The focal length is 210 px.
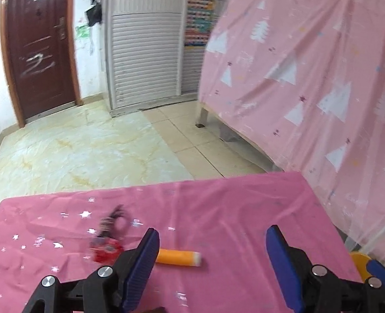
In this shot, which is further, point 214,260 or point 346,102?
point 346,102

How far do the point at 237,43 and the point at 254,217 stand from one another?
134.7 centimetres

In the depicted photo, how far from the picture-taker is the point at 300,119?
1.03 meters

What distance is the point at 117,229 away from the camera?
0.805 ft

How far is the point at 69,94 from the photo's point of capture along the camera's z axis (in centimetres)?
212.5

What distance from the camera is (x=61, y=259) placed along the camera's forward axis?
20.1 cm

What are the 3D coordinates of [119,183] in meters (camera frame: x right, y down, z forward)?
(-0.493, 0.173, 1.309)

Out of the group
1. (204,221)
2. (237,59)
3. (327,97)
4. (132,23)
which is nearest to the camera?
(204,221)

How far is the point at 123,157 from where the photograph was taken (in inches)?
59.44

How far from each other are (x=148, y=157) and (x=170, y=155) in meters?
0.17

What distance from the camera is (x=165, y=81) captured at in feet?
6.81

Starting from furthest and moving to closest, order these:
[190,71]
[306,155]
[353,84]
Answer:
[190,71] > [306,155] > [353,84]

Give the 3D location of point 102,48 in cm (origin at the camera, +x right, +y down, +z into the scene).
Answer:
(-84.4, -101.6, 159.7)

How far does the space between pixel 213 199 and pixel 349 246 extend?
0.98 meters

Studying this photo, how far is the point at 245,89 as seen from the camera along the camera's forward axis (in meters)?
1.29

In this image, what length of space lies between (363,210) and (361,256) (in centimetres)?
61.5

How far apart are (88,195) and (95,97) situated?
7.956 ft

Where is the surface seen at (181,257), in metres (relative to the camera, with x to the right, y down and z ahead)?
(-0.014, 0.113, 0.212)

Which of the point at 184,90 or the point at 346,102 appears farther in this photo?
the point at 184,90

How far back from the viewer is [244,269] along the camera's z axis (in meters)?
0.21

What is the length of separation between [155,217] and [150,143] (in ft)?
4.74

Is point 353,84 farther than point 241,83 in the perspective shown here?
No

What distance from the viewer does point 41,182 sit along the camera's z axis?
4.167 feet
